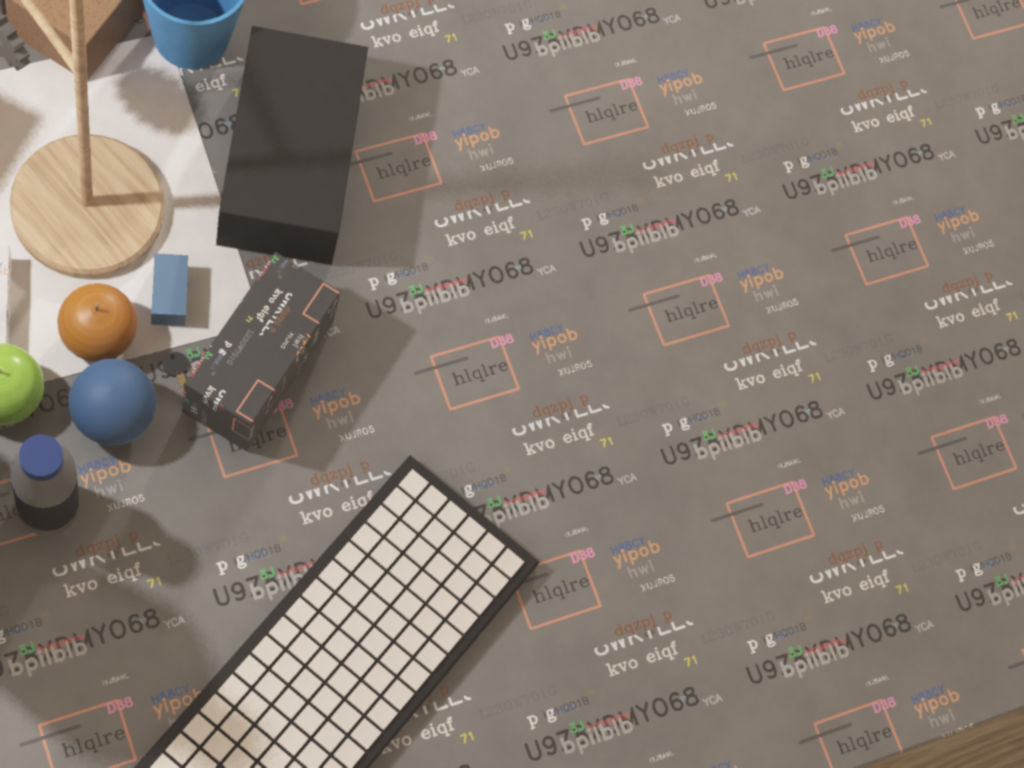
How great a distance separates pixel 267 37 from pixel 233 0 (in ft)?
0.176

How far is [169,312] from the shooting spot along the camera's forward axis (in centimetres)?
167.6

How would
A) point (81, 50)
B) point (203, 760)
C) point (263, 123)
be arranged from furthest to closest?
point (263, 123)
point (203, 760)
point (81, 50)

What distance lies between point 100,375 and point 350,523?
218 millimetres

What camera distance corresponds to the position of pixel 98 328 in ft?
5.358

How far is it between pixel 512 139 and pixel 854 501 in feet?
1.332

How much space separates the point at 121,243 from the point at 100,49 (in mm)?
162

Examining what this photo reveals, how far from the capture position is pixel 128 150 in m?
1.725

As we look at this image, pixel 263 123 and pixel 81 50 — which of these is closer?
pixel 81 50

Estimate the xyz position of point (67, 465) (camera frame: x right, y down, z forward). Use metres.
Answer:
(-0.314, 0.058, 1.543)

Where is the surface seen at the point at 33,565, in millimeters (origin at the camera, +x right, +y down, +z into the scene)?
(-356, 135, 1623)

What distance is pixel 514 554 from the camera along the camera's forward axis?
65.65 inches

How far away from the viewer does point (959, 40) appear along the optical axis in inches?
74.77

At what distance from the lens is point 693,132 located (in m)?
1.828

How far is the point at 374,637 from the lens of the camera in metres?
1.629

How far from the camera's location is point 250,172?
5.503 ft

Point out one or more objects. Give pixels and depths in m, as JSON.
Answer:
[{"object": "ball", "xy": [112, 402], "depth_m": 1.607}, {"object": "key", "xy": [176, 367], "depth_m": 1.686}]

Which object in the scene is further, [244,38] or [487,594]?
[244,38]
